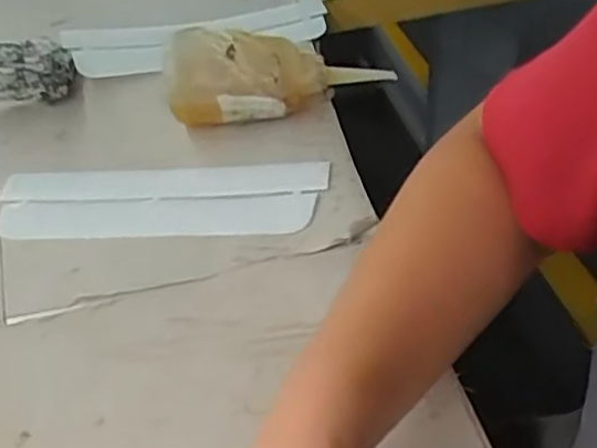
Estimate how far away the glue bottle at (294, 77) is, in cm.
51.5
